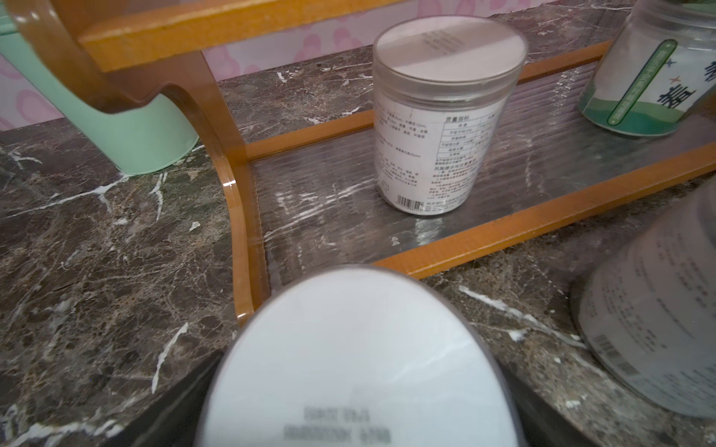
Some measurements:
finger alignment to the green-label jar seen at (645, 53): right by 23 cm, up by 11 cm
the white-lidded jar seen at (448, 62) camera distance: 13 cm
the green-label jar seen at (645, 53) offset from the jaw tips along pointing direction: 17 cm
planar TCP move to the white-lidded jar seen at (448, 62): right by 5 cm, up by 10 cm
